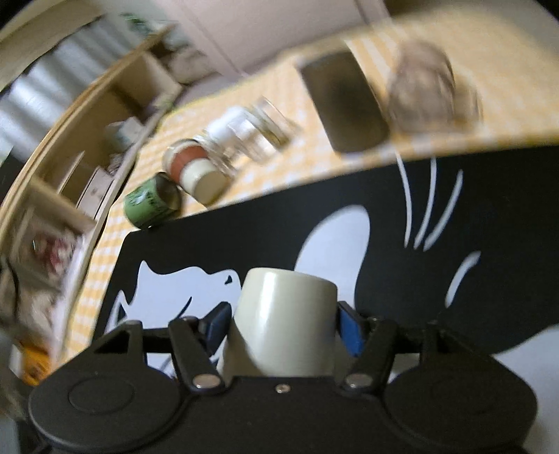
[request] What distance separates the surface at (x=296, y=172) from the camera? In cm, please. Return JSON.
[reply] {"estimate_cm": 31.0}
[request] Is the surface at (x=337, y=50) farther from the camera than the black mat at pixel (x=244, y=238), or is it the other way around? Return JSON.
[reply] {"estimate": "black mat at pixel (x=244, y=238)"}
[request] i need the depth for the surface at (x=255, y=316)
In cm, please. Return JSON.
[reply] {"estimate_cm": 10.7}
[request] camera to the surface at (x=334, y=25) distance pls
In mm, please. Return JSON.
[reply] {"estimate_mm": 478}
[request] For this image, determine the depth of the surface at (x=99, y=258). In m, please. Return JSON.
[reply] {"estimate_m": 0.465}
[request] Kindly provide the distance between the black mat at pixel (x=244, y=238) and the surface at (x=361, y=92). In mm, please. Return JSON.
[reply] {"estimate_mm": 204}
